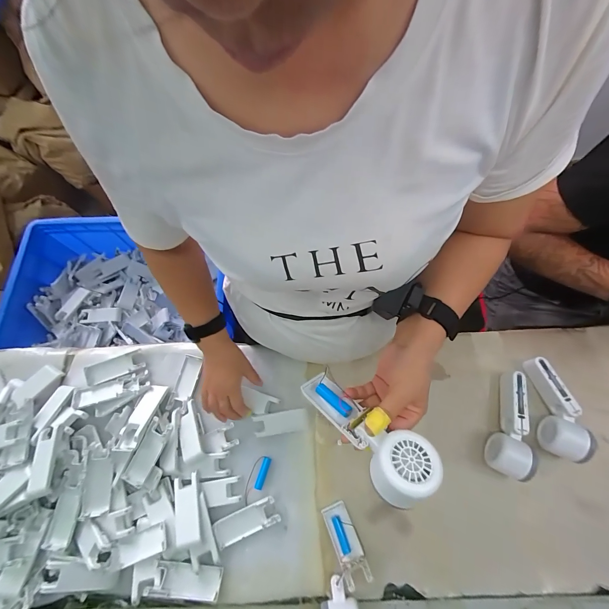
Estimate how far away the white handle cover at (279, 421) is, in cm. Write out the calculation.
Endpoints: (255, 428), (306, 419)
Real size ~ 9.5 cm
Size in pixels = sqrt((306 - 255)**2 + (428 - 419)**2) = 52 px
Focal length ~ 290 px
Distance = focal length * real size / size in pixels = 290 * 9.5 / 52 = 53.0 cm
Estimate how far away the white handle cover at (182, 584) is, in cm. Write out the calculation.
Endpoints: (144, 588), (218, 594)
Real size ~ 11.2 cm
Size in pixels = sqrt((218 - 144)**2 + (594 - 588)**2) = 74 px
Distance = focal length * real size / size in pixels = 290 * 11.2 / 74 = 43.9 cm
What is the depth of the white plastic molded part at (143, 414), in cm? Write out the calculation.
Endpoints: (160, 386), (121, 451)
Real size ~ 13.5 cm
Size in pixels = sqrt((160 - 121)**2 + (451 - 386)**2) = 76 px
Distance = focal length * real size / size in pixels = 290 * 13.5 / 76 = 51.5 cm
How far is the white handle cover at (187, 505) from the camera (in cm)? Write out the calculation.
Endpoints: (193, 472), (195, 544)
Real size ~ 11.4 cm
Size in pixels = sqrt((195 - 193)**2 + (544 - 472)**2) = 72 px
Distance = focal length * real size / size in pixels = 290 * 11.4 / 72 = 45.9 cm
